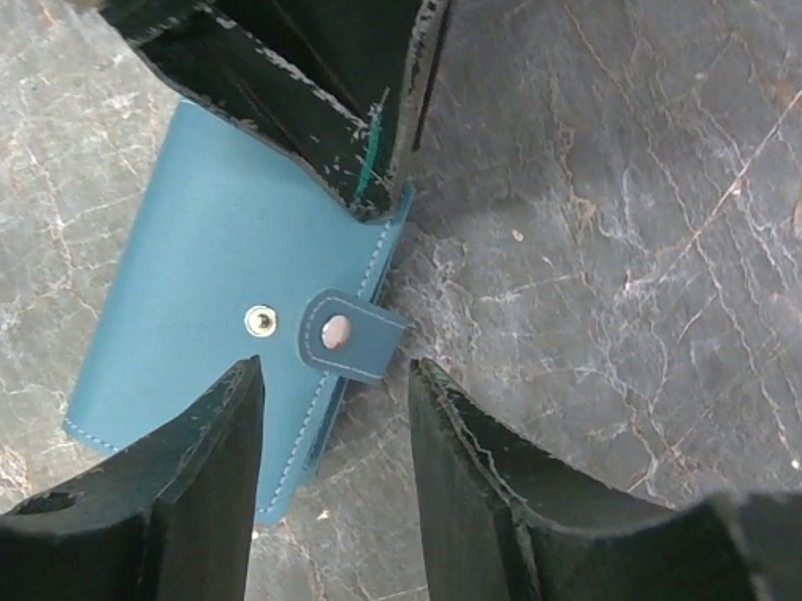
Q1. Should the jaws be shifted right to match up with the card holder near (254, 268)?
(A) No (B) Yes
A1. A

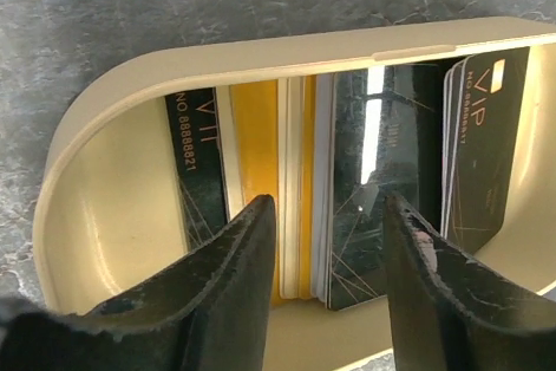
Q2. Should the jaws be shifted right to match up with the tan tray near (108, 197)?
(A) No (B) Yes
A2. A

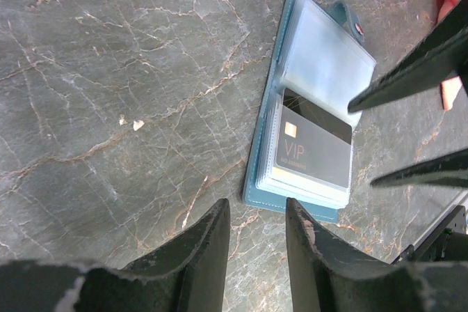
Q3. Should the jaws be shifted right to match up with the black card near (313, 144)?
(A) Yes (B) No
A3. A

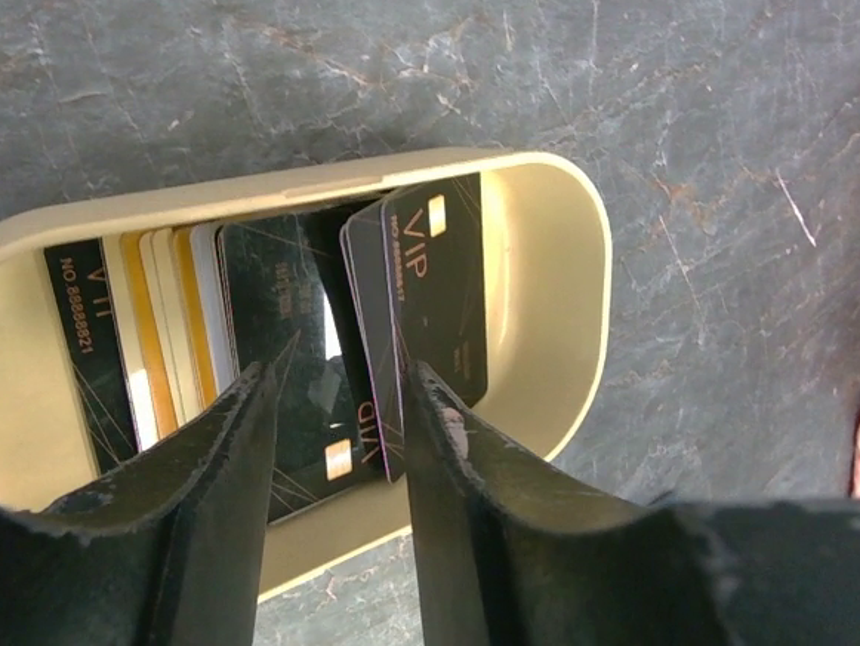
Q4. Should the jaws be shifted right to match up with the dark card near (74, 260)?
(A) No (B) Yes
A4. A

